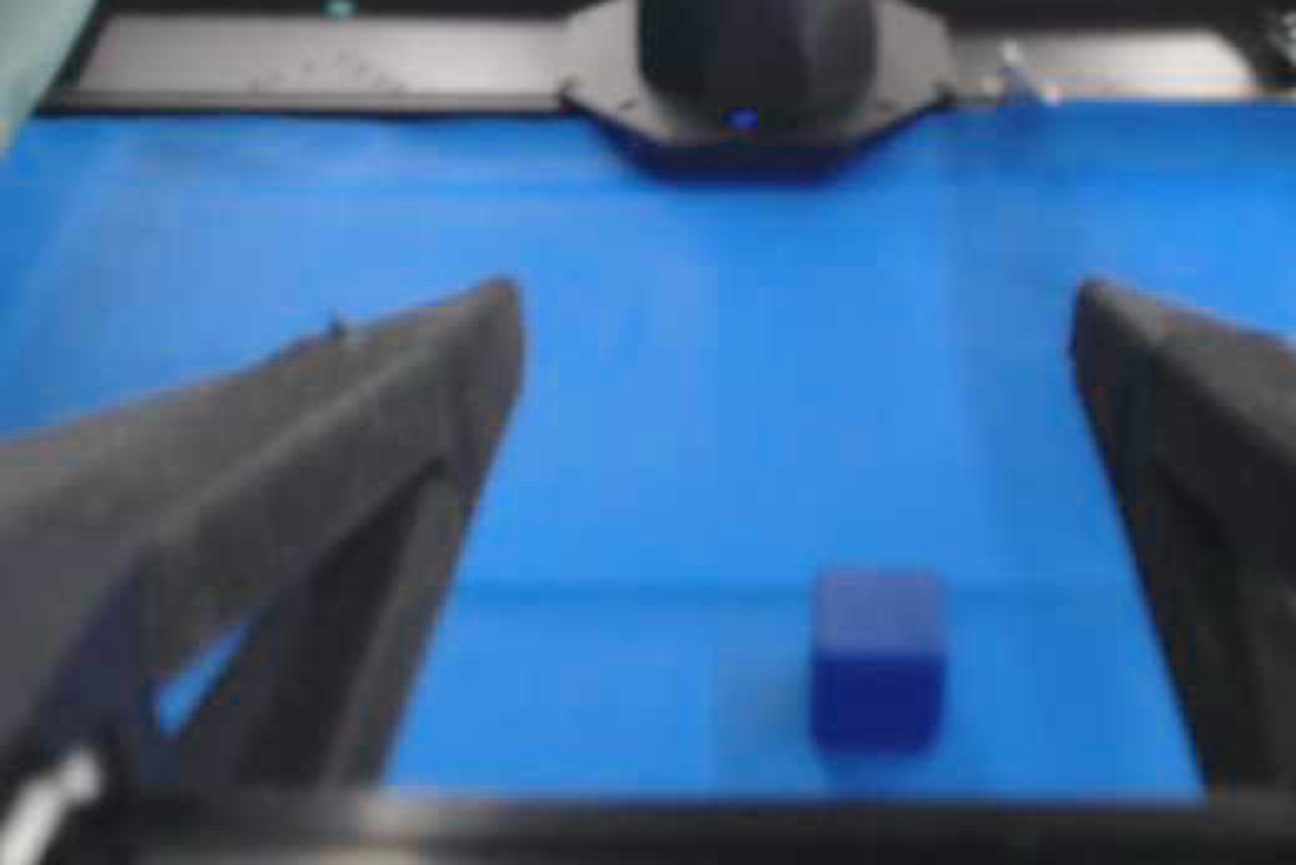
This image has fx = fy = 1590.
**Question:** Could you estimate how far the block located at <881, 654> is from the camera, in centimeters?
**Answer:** 45.7 cm

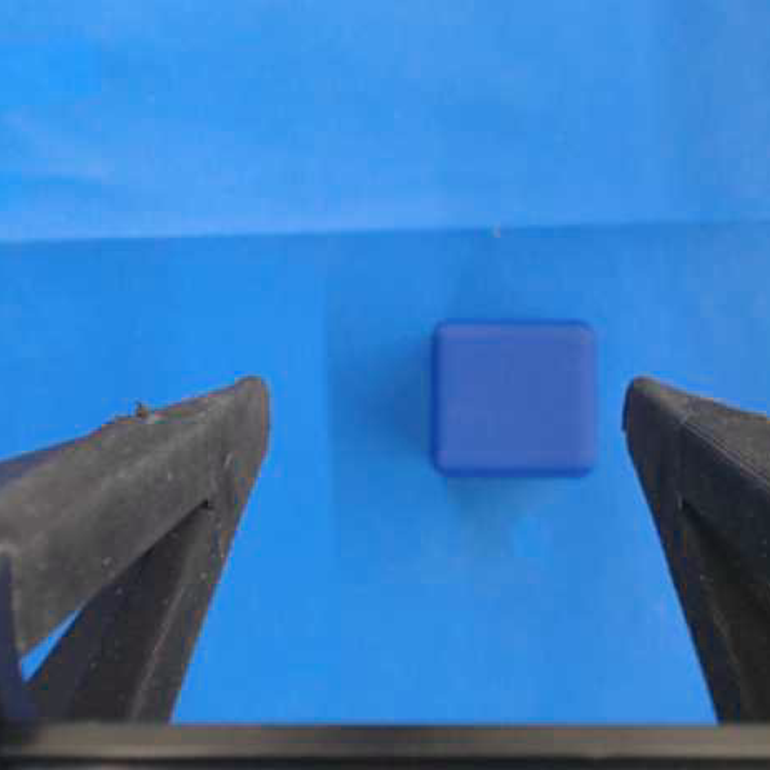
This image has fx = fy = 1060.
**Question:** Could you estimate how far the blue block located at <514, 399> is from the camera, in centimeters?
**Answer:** 26.0 cm

